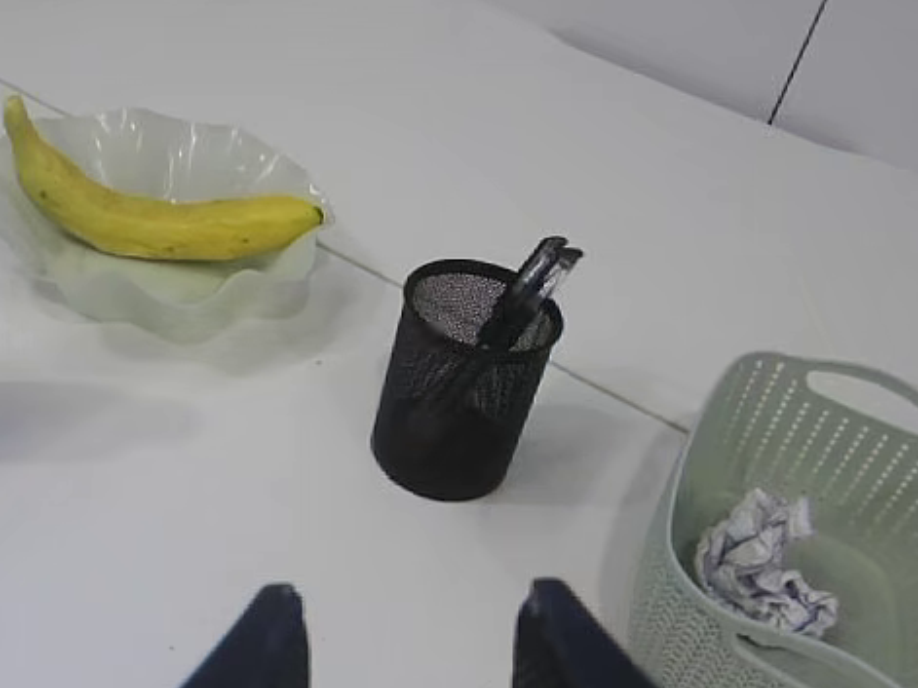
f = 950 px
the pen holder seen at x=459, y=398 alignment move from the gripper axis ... 3 cm right, 12 cm down
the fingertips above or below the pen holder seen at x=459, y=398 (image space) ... below
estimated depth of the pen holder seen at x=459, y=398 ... 47 cm
